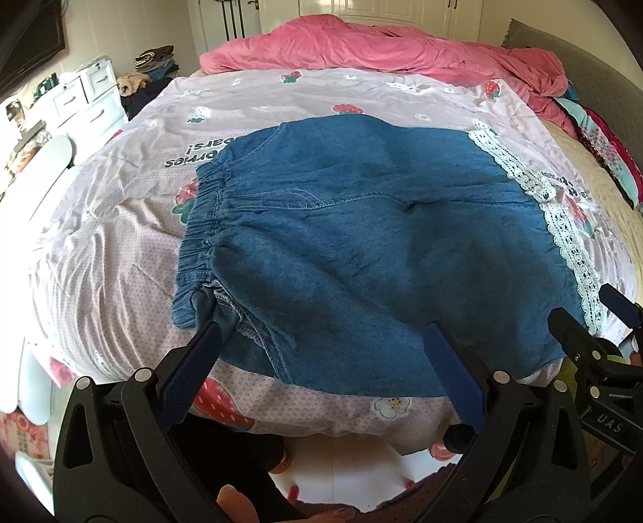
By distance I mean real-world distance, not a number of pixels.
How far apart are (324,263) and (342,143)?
0.19 m

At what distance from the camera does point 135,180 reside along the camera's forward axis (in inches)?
11.60

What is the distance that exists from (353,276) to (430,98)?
1.785ft

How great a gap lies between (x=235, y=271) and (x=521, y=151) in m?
0.55

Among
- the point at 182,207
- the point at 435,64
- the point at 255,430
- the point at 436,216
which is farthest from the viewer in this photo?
the point at 435,64

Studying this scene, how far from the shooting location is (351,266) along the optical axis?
0.638 feet

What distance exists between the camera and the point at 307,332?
159 millimetres

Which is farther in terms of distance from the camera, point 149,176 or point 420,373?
point 149,176

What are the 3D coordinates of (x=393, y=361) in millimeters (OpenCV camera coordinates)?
(51, 74, 158)

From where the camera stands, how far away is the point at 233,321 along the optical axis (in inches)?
6.22

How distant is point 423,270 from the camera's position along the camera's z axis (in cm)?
19.1

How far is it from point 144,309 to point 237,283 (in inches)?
4.37

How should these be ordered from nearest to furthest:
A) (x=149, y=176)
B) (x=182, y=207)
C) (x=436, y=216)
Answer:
1. (x=436, y=216)
2. (x=182, y=207)
3. (x=149, y=176)

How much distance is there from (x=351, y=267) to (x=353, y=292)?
2.2 centimetres

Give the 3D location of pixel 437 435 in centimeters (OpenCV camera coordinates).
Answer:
(11.0, 16.9, 16.8)

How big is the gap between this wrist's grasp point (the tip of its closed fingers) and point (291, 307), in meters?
0.04

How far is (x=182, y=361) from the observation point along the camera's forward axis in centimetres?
7.4

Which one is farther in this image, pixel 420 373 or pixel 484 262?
pixel 484 262

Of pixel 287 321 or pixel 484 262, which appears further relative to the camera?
pixel 484 262

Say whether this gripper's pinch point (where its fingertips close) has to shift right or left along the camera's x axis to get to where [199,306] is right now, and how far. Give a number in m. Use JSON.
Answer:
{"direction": "left", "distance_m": 0.087}

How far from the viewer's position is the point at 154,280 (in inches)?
7.87

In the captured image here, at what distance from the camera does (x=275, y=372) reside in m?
0.15

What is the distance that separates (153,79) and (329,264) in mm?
2148

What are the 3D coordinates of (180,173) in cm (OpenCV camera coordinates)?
(-20.2, -11.9, 30.1)

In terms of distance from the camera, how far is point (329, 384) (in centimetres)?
15.4

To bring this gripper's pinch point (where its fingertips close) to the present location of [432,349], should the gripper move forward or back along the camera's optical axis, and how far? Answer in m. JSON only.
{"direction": "back", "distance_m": 0.034}

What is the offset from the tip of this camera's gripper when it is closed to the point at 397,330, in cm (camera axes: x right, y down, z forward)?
(5.5, 1.8, 3.5)
